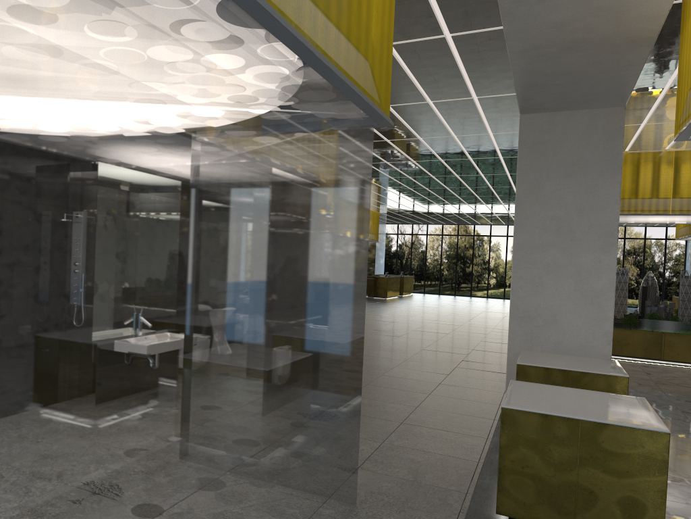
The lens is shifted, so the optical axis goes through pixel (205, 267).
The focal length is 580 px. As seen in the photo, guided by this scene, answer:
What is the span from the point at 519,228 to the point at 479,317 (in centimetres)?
1948

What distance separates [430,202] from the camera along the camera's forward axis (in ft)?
104

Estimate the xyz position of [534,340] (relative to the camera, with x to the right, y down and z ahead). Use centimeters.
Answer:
(608, 133, 1067)

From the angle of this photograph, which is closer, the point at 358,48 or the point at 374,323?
the point at 358,48

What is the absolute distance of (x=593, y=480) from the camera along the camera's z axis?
204 inches

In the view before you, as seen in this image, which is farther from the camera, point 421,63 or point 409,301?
point 409,301

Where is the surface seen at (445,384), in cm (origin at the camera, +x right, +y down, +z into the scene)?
(499, 242, 1198)

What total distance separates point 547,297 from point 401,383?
10.5 feet

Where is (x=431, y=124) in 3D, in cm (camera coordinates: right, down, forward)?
(551, -351, 1401)

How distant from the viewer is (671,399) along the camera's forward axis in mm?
11570

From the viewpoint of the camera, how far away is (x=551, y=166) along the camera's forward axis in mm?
10538

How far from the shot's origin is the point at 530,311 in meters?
10.7

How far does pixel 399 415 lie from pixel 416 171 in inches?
560

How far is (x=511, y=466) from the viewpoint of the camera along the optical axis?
5507mm

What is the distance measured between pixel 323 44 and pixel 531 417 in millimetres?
3952

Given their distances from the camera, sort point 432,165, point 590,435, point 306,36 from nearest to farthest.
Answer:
point 306,36 → point 590,435 → point 432,165

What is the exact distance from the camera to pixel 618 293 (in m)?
18.6

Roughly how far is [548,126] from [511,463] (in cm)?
754

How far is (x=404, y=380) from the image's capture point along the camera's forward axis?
12270 mm

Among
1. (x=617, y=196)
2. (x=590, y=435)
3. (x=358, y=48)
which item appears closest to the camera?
(x=358, y=48)

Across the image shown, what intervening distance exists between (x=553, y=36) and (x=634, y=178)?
12.0 meters

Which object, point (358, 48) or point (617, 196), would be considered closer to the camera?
point (358, 48)

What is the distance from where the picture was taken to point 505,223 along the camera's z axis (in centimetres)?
4408
